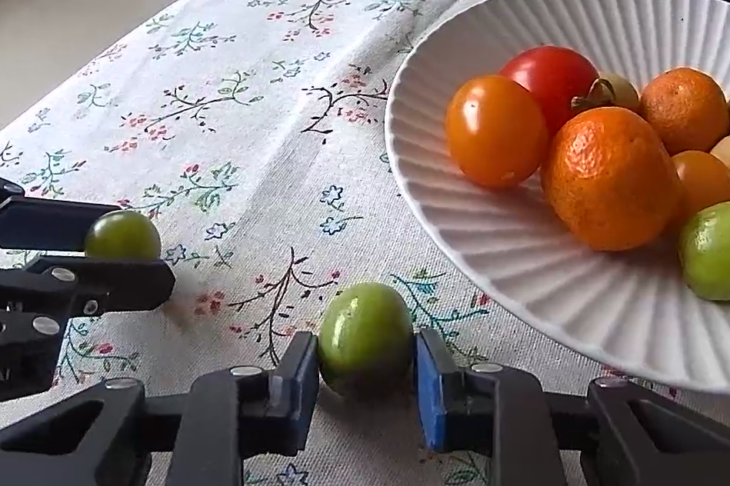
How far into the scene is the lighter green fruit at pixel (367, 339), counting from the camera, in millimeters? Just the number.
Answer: 135
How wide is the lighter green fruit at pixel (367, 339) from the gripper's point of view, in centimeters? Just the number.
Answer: 2.4
